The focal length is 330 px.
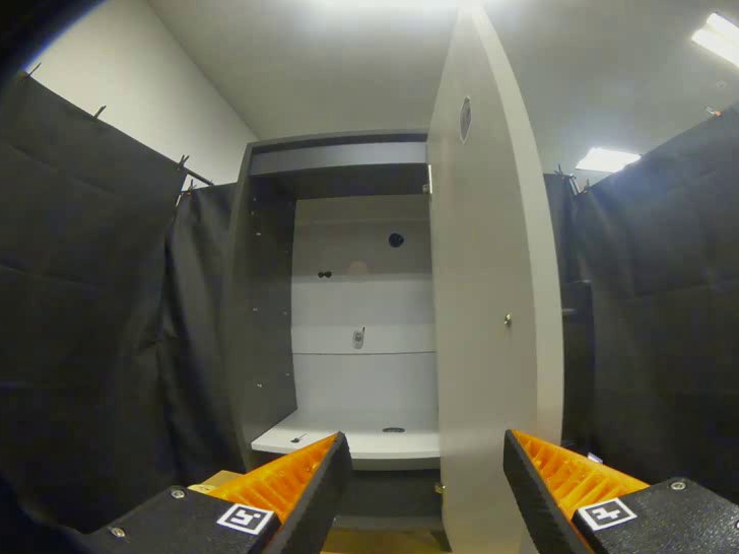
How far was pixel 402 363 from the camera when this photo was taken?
0.31 meters

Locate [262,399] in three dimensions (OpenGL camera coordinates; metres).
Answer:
(-0.093, -0.112, -0.249)

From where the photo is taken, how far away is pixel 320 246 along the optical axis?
1.142 feet

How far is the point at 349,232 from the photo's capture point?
0.35 metres

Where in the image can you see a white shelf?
(353, 440)

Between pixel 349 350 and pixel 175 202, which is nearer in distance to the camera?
pixel 349 350

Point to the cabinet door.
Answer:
[485,323]

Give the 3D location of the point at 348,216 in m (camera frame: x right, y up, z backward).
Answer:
(-0.024, 0.073, -0.350)

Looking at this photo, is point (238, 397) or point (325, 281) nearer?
point (238, 397)

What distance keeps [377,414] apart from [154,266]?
509mm

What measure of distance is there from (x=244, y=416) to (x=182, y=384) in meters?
0.34

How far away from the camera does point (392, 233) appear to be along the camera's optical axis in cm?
34.2

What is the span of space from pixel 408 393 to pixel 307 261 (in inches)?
7.29

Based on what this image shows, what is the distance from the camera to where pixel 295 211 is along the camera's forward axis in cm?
35.7

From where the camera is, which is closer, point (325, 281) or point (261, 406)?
point (261, 406)

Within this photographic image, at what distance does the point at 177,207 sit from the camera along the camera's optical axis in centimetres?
61.4

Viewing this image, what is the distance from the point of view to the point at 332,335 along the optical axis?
1.080ft

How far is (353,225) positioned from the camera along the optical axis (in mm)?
348

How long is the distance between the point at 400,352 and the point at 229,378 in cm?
16.8
